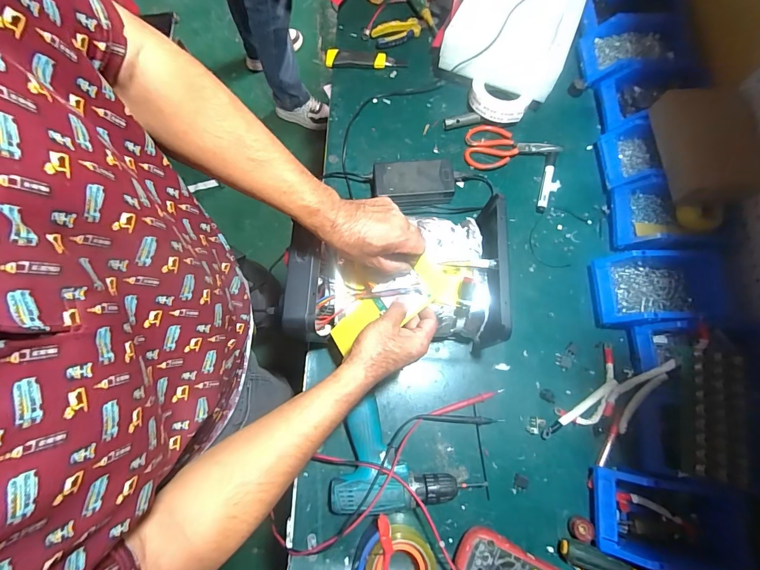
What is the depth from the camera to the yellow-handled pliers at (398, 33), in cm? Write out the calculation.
Edge pixels: (370, 38), (422, 25)
Physical span across the view ~ 11.7 cm
Apparent span = sqrt((422 - 370)**2 + (38 - 25)**2) = 54 px
Focal length ~ 370 px
Distance from the camera = focal length * physical span / apparent span = 370 * 11.7 / 54 = 80.2 cm
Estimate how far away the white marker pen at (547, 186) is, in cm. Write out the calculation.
Edge pixels: (553, 152), (541, 213)
Physical span across the view ~ 11.9 cm
Apparent span = sqrt((553 - 541)**2 + (213 - 152)**2) = 62 px
Distance from the camera = focal length * physical span / apparent span = 370 * 11.9 / 62 = 71.0 cm
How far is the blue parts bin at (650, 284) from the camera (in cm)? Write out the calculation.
Edge pixels: (590, 292), (725, 279)
Physical span across the view ~ 23.1 cm
Apparent span = sqrt((725 - 590)**2 + (292 - 279)**2) = 136 px
Distance from the camera = focal length * physical span / apparent span = 370 * 23.1 / 136 = 62.8 cm
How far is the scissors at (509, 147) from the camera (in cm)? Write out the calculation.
Edge pixels: (463, 154), (560, 148)
Physical span across the view ~ 19.3 cm
Apparent span = sqrt((560 - 463)**2 + (154 - 148)**2) = 97 px
Distance from the camera = focal length * physical span / apparent span = 370 * 19.3 / 97 = 73.6 cm
